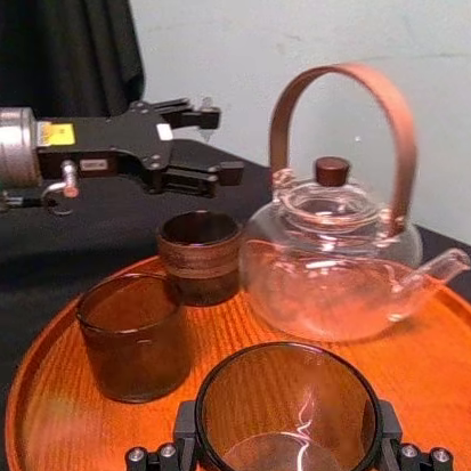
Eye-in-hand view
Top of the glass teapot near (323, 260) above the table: 16.9 centimeters.
